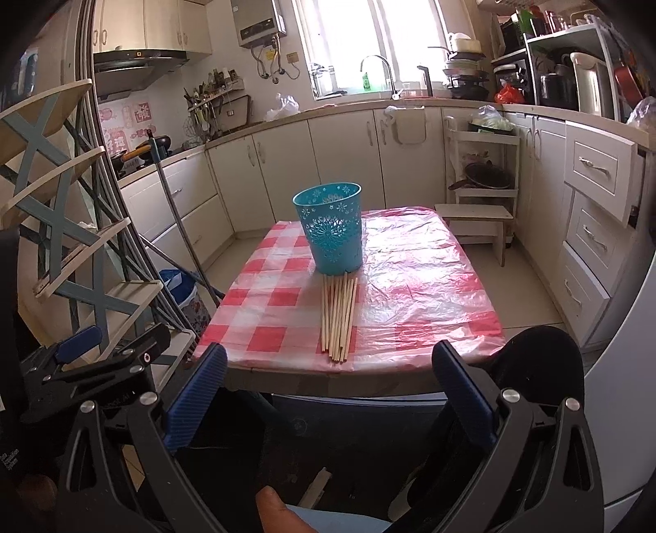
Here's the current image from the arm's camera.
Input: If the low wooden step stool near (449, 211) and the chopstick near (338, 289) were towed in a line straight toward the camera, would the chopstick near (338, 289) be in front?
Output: Yes.
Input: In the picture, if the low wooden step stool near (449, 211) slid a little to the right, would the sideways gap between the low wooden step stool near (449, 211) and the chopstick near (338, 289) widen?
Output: Yes.
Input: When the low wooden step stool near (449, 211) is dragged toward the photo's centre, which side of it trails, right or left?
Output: Right.
